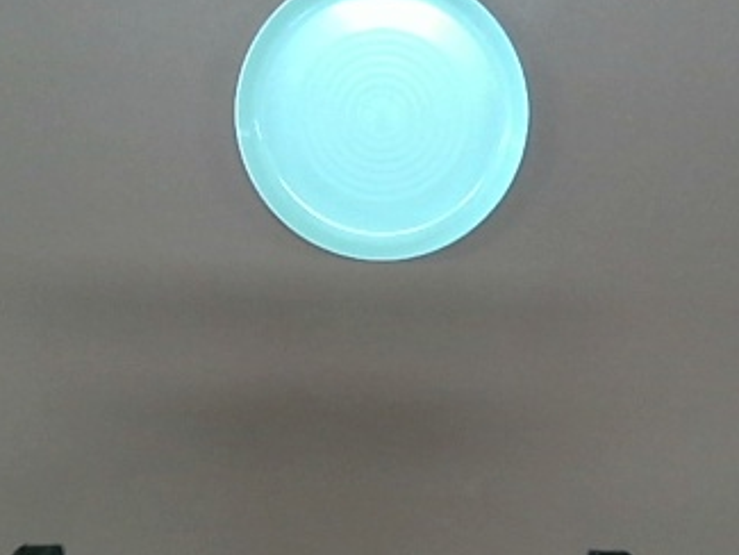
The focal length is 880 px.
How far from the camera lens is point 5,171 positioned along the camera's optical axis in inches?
22.50

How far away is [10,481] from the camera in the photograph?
2.018ft

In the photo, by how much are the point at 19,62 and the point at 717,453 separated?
0.538 metres

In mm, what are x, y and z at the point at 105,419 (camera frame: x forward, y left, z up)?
(607, 179, -96)

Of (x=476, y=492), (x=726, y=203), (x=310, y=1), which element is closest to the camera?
(x=310, y=1)

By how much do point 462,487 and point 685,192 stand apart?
253 millimetres

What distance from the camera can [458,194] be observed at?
0.576 meters

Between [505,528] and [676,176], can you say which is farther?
[505,528]

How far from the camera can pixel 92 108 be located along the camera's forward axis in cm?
56.4

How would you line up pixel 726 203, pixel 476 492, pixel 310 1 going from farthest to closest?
pixel 476 492, pixel 726 203, pixel 310 1

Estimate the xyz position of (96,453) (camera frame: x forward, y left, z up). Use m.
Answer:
(0.612, 0.187, -0.120)

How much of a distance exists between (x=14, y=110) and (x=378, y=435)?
32.2cm

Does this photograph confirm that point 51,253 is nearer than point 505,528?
Yes

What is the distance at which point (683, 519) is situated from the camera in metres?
0.628

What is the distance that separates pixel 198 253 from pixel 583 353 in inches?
10.53

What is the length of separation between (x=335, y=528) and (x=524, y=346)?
184 mm

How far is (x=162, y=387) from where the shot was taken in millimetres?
603

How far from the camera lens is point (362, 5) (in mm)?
550

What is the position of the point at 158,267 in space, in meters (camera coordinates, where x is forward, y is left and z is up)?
(0.586, 0.140, 0.007)

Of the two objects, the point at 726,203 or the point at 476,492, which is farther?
the point at 476,492

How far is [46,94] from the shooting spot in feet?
1.842

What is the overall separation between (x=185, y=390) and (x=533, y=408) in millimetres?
238

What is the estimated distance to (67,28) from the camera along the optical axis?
0.553 meters
